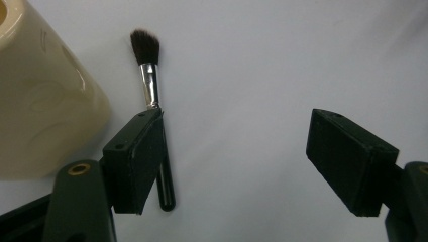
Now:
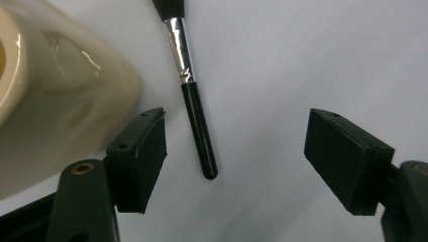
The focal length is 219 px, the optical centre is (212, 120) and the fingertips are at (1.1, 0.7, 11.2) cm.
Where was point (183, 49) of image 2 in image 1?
[154, 87]
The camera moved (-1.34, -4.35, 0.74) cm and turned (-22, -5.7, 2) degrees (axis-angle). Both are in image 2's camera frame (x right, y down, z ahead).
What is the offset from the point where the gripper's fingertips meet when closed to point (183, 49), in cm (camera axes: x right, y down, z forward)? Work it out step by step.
In image 1: (154, 87)
Lens distortion: small
Corrected for the turn = (154, 87) rotated by (22, 5.7, -2) degrees = (168, -5)
Shift in y = -5 - 49 = -54 px
Pixels from centre = -5 - 120 = -125 px
Depth = (focal length * move down - pixels from centre * move ahead) / shift = (219 * (-4.35) - (-125) * 0.74) / (-54) = (-952.65 - (-92.5)) / (-54) = -860.15 / (-54) = 15.9 cm
Right of the camera = (x - centre x) * depth / focal length = (183 - 212) * 15.9 / 219 = -2.1 cm
Down from the camera = (y - centre y) * depth / focal length = (49 - 120) * 15.9 / 219 = -5.2 cm
From the fingertips = (right, down, depth) - fingertips = (-2.1, -5.2, 15.9) - (1.1, 0.7, 11.2) = (-3.2, -5.9, 4.7) cm
Between the fingers? no
